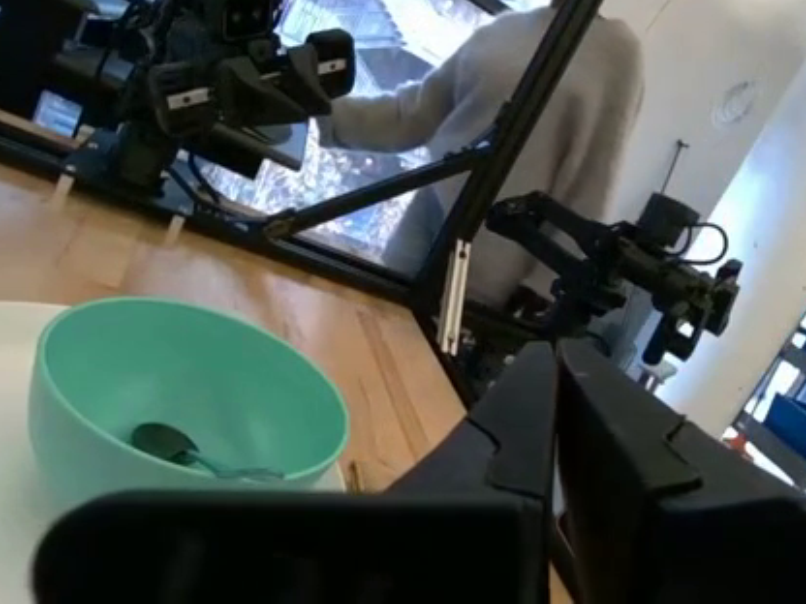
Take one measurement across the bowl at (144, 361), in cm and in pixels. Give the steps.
True span ≈ 14.4 cm
Edges: (29, 408), (332, 383)
Span in the image = √((332 − 29)² + (408 − 383)²) = 304 px
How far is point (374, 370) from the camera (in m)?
0.600
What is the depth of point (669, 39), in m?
3.304
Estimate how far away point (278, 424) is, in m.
0.358
